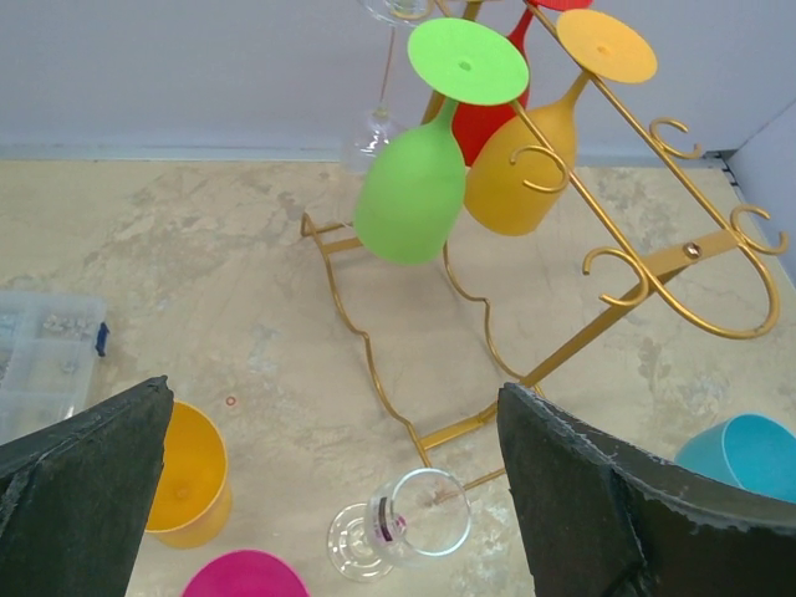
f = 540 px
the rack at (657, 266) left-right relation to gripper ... right
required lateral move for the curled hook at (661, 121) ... right
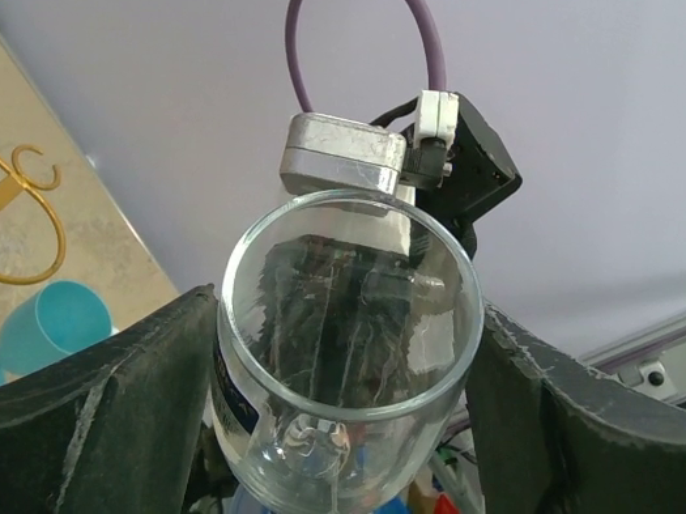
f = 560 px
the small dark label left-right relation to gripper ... left
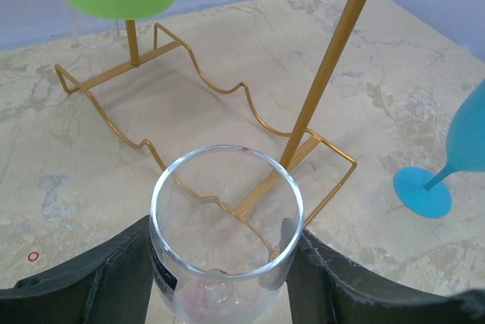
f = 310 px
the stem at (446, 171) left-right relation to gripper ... right
